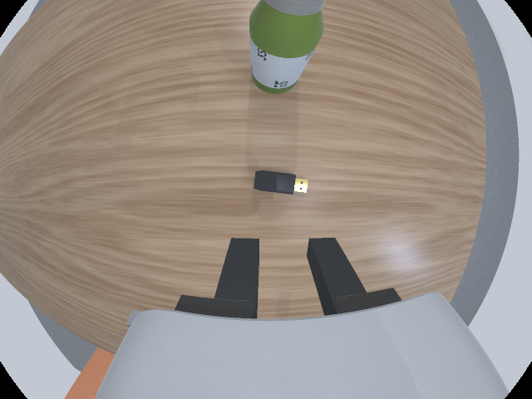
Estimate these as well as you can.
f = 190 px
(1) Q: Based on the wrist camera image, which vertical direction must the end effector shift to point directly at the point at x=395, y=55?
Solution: up
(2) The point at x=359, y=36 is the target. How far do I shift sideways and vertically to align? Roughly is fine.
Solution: 4 in right, 7 in up
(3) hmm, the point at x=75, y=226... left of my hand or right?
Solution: left
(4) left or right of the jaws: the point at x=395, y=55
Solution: right
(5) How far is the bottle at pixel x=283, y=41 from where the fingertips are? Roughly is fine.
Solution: 4 in
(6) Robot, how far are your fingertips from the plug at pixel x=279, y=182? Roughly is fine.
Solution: 3 in
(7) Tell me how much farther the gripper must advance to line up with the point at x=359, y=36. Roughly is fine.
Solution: 5 in
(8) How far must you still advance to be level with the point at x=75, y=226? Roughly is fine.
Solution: 3 in
